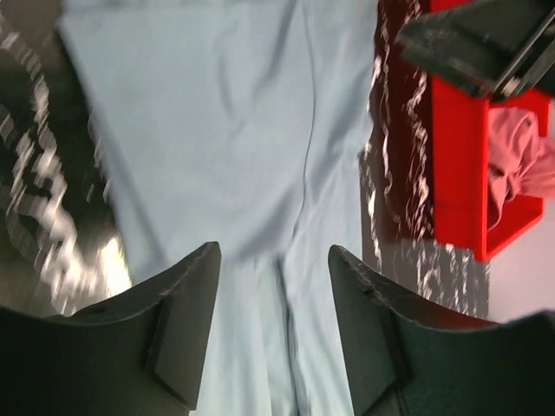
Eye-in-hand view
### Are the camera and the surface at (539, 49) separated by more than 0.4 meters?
no

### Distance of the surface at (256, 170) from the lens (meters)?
roughly 0.286 meters

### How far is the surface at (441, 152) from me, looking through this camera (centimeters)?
roughly 48.0 centimeters

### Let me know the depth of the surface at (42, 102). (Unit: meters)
roughly 0.194 meters

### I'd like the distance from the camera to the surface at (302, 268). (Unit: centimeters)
roughly 33.5 centimeters

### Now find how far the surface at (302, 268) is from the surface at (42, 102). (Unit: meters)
roughly 0.245 meters

